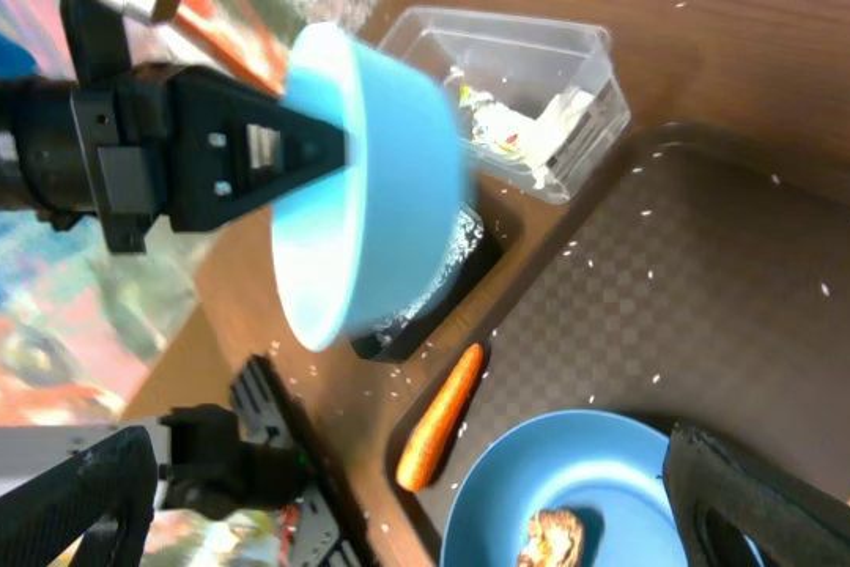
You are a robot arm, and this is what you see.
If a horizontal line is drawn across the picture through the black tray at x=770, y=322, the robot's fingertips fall below it.
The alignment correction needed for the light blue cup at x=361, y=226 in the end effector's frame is 1.6 centimetres left and 2.4 centimetres up.
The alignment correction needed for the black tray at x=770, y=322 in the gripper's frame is 23.4 centimetres right and 9.2 centimetres down.
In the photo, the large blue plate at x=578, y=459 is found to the right of the gripper.
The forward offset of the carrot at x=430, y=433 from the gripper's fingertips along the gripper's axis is 27.6 centimetres.
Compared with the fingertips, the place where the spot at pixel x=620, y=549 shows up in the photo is lower.
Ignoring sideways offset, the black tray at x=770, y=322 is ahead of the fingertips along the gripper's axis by 22.3 centimetres.
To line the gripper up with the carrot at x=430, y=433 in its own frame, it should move 1.2 centimetres right and 23.3 centimetres down.
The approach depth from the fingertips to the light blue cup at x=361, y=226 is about 7.0 centimetres.
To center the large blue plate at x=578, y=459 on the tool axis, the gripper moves 11.5 centimetres right and 19.4 centimetres down.
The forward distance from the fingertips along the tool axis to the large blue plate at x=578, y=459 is 20.6 centimetres.
